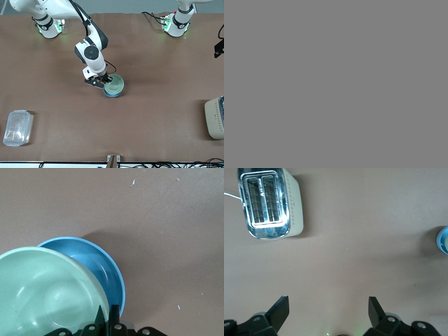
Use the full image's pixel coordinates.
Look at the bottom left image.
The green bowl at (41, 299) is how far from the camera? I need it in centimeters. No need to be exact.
about 20cm

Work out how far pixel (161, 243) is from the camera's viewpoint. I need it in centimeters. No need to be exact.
about 23cm

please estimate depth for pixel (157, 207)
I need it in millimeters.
about 220mm

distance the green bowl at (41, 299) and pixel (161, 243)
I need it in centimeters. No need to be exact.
about 16cm

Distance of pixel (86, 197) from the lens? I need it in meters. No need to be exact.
about 0.24m

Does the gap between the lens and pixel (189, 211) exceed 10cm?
yes

